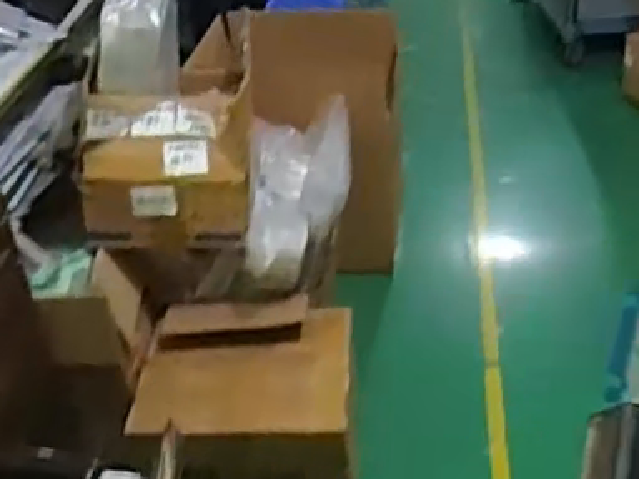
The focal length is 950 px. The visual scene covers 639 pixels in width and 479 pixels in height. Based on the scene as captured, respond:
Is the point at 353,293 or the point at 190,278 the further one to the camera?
the point at 353,293

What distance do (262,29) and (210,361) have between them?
3.462ft

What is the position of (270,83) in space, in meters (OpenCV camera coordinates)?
(-0.134, -0.428, 2.615)

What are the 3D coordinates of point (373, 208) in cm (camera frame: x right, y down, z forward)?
(14.8, -8.4, 259.5)

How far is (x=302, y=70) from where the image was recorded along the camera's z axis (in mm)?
2591

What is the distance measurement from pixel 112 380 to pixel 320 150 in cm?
70.7

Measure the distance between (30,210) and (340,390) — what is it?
0.68m

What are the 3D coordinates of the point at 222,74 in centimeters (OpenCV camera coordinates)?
(-23.4, -39.9, 229.7)

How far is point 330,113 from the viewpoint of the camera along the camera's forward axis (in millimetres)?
2193

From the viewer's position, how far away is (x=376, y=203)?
102.82 inches

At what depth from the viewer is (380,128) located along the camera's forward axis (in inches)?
102.68

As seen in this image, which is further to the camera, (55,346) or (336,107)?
(336,107)

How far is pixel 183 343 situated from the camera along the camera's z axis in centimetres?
199.2

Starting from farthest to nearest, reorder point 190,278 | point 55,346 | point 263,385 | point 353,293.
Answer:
1. point 353,293
2. point 190,278
3. point 263,385
4. point 55,346

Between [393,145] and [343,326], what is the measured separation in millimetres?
760

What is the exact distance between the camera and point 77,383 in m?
1.71

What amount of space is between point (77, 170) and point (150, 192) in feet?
0.48

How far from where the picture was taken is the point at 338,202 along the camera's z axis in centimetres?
207.4

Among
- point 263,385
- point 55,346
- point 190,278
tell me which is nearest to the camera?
point 55,346

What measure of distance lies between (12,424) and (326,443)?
22.57 inches

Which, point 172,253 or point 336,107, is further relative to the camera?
point 336,107

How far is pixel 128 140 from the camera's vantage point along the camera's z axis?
1.80 metres

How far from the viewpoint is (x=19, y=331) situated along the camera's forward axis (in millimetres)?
1597
